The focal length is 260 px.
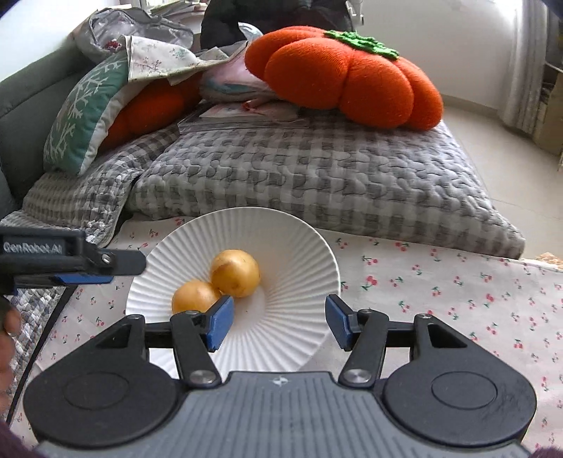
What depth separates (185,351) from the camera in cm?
6.8

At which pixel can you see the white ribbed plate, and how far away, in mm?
(302, 243), 262 mm

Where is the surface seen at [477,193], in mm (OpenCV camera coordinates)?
(255, -58, 264)

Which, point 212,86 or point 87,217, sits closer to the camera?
point 87,217

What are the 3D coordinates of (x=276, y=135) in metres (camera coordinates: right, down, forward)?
(-0.006, -0.156, 0.372)

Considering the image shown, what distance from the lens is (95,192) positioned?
14.10 inches

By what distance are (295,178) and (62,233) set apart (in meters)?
0.260

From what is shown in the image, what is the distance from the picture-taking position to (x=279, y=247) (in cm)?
27.4

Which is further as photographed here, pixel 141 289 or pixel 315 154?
pixel 315 154

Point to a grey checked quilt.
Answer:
(316, 176)

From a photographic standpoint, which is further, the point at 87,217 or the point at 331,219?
the point at 87,217

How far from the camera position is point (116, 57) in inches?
15.14

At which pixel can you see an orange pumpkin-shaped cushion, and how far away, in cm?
[345, 77], 30.1 cm

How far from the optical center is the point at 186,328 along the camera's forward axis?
0.268 ft

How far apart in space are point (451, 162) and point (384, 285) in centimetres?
20.5

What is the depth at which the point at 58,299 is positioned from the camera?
0.261m

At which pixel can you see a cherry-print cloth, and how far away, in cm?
(439,281), 24.5 cm

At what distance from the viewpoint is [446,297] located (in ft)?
0.765

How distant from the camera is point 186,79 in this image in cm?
43.9

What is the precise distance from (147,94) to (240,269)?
463 millimetres

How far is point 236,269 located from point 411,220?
0.666 ft
